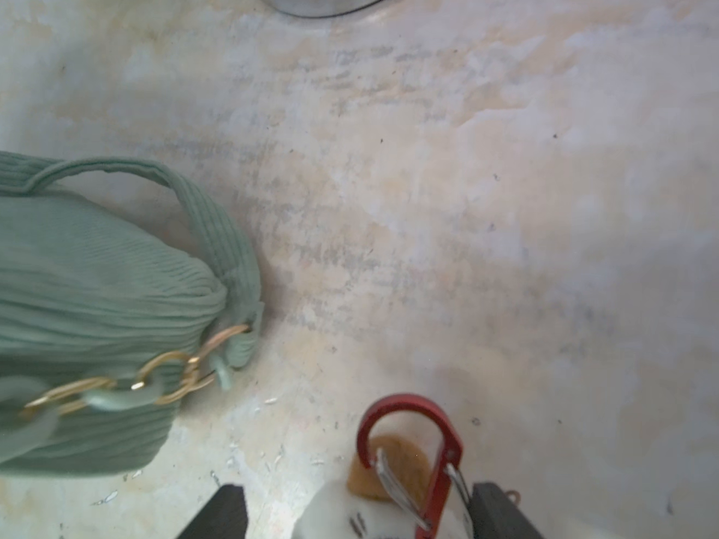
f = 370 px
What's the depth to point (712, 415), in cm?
11.1
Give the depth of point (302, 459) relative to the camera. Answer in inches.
6.0
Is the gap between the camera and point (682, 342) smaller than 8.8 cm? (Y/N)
N
